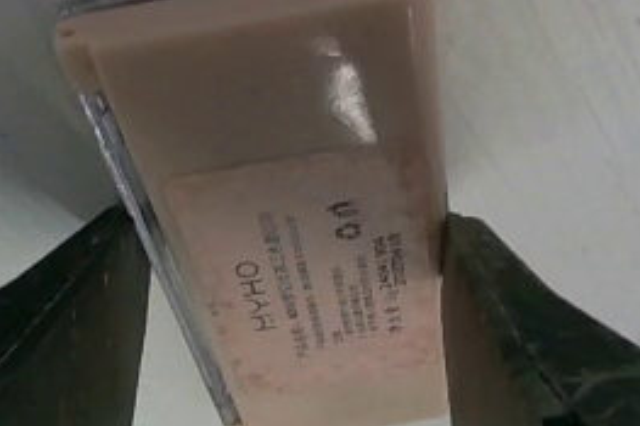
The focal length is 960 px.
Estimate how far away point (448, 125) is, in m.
0.148
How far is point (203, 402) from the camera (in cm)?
19.1
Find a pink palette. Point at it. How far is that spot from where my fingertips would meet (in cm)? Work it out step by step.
Where the fingertips would meet: at (295, 231), depth ≈ 14.9 cm
Pink palette: at (276, 161), depth ≈ 12.8 cm
Forward = object depth - fingertip depth = 12.8 - 14.9 = -2.1 cm
Right of the fingertips ≈ -0.2 cm
Down from the fingertips ≈ -1.2 cm
Distance = sqrt(forward^2 + right^2 + down^2) = sqrt((-2.1)^2 + (-0.2)^2 + (-1.2)^2) = 2.4 cm
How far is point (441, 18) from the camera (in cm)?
13.3
